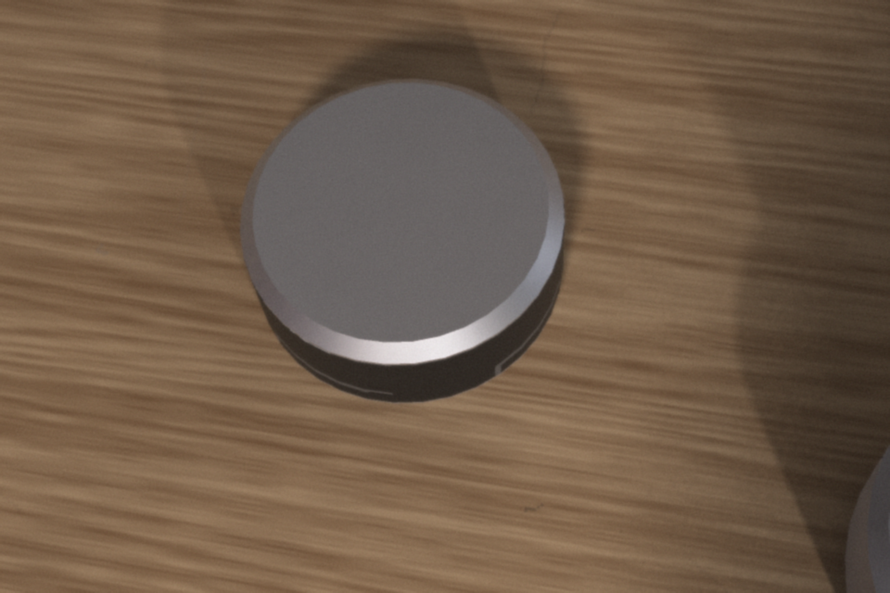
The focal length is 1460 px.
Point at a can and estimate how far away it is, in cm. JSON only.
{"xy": [405, 239], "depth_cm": 37.3}
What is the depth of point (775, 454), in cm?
37.9
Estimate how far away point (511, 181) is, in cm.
37.8
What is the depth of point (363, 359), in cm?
36.3
